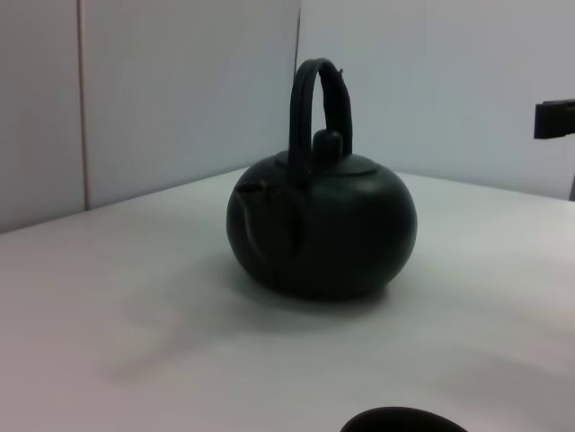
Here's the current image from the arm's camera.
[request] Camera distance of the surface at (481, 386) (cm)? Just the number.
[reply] 28.4
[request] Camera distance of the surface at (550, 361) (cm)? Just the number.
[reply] 31.4
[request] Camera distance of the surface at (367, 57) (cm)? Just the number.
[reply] 76.8
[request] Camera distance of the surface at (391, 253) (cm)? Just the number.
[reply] 35.0
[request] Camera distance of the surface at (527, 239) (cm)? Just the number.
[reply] 52.3
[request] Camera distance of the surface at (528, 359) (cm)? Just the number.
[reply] 31.3
